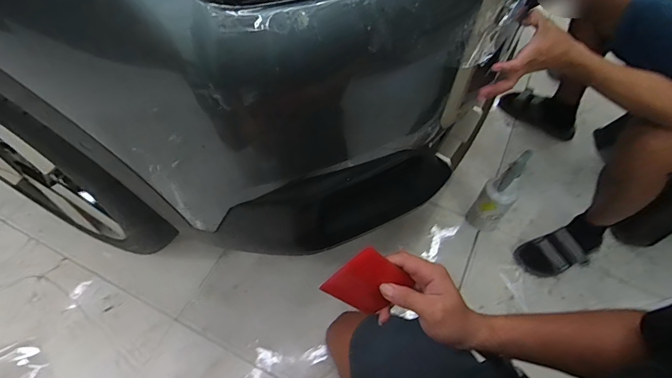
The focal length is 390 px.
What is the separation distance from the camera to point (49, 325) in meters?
0.95

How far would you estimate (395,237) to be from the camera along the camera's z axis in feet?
3.42

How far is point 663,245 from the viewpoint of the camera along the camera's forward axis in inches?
39.23

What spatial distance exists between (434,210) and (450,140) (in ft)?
1.03

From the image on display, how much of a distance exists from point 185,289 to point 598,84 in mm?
995

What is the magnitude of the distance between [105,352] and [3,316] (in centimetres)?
30.3

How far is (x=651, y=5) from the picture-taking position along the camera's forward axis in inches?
37.47

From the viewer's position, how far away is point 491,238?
1.05 metres

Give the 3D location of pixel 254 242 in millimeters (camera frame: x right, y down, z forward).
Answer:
(-143, 95, 687)

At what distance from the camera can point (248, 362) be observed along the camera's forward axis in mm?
903

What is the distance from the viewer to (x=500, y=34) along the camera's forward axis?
491 mm

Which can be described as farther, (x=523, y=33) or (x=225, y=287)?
(x=225, y=287)

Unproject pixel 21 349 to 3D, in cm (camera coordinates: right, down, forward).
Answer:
(-75.0, 38.3, 93.0)

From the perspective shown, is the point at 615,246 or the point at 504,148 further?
the point at 504,148

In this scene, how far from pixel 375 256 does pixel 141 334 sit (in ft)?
2.49

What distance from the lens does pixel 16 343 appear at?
0.94 m

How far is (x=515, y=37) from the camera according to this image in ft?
2.00

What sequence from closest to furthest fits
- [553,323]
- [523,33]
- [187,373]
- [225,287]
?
[553,323] < [523,33] < [187,373] < [225,287]

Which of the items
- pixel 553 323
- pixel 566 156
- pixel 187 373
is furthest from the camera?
pixel 566 156

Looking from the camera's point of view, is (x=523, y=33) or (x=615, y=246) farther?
(x=615, y=246)

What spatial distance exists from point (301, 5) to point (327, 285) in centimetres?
29.1

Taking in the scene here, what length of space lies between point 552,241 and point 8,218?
4.848ft

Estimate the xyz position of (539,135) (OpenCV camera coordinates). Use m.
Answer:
(0.654, -0.172, 1.257)
